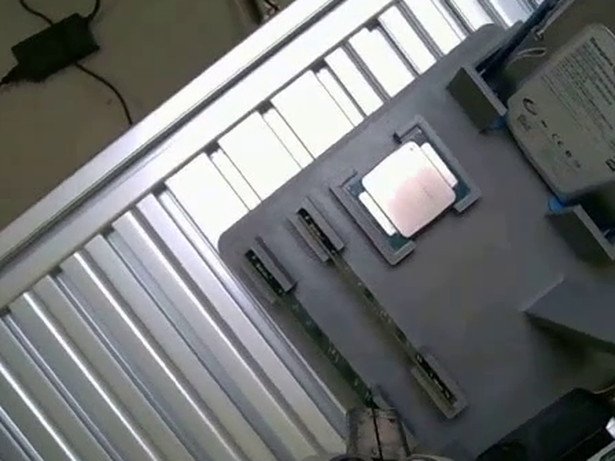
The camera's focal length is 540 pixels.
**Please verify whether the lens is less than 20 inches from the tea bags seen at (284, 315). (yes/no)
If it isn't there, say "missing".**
missing

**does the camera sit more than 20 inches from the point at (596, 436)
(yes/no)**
No.

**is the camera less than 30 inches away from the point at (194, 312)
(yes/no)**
Yes.

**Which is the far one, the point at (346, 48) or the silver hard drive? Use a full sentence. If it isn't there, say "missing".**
As for the point at (346, 48) and the silver hard drive, the farther away is the point at (346, 48).

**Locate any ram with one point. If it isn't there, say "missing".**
(349, 323)

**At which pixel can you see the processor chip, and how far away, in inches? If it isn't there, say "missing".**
(409, 190), 11.7 inches

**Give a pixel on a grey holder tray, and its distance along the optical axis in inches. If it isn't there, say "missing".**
(494, 299), 12.0 inches

